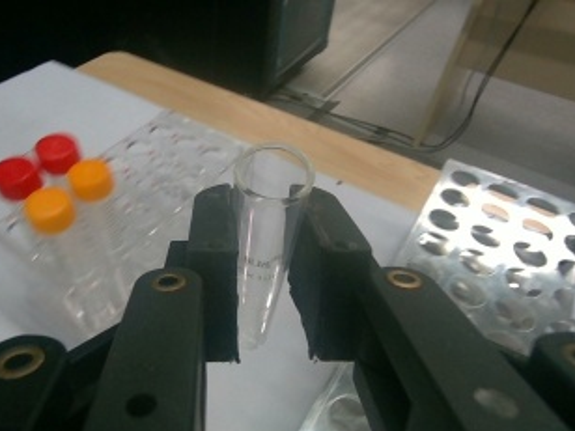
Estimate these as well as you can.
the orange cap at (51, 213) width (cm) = 1.9
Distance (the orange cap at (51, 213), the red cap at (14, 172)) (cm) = 2.9
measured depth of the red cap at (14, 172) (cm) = 18.4
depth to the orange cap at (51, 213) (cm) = 17.7
